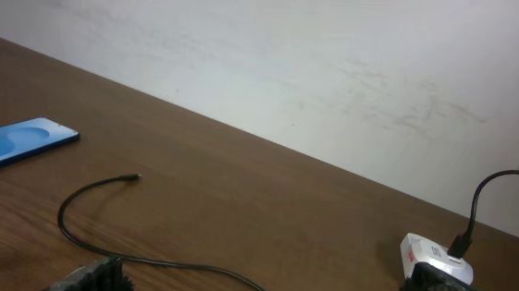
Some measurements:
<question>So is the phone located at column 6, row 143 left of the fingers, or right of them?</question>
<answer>Left.</answer>
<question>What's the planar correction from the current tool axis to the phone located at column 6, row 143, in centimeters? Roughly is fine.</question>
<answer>34 centimeters to the left, then 6 centimeters down.</answer>
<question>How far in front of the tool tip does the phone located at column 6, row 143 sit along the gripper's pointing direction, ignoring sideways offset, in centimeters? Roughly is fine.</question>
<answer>28 centimeters.</answer>
